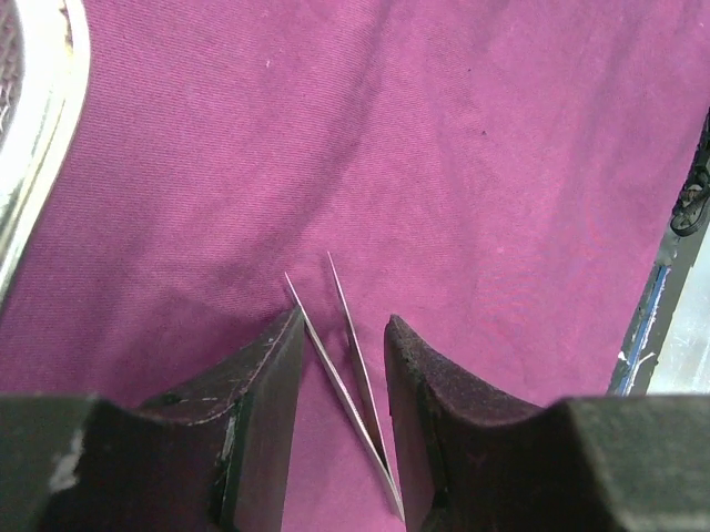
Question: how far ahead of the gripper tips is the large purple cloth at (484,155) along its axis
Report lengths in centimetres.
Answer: 8.6

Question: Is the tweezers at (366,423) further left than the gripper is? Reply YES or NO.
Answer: NO

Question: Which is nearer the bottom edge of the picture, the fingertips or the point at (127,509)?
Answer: the point at (127,509)

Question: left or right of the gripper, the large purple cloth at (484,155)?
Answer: right

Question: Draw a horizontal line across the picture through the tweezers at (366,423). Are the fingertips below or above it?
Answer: above

